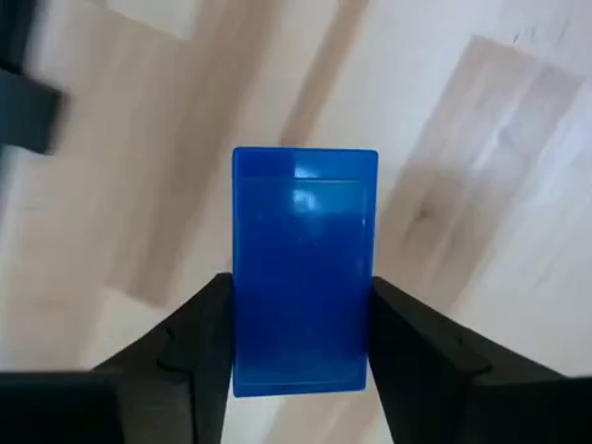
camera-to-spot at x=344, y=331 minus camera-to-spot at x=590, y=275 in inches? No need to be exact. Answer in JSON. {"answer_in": -2}
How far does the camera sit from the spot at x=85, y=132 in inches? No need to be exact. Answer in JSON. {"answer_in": 6}
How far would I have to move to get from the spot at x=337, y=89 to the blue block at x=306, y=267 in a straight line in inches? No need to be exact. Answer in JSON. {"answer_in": 3}
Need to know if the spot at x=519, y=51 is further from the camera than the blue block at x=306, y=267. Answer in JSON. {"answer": true}
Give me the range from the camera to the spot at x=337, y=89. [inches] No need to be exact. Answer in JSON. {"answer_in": 5}
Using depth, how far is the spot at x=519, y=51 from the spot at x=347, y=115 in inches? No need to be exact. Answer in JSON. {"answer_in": 2}
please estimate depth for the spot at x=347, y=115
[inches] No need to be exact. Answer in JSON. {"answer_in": 5}
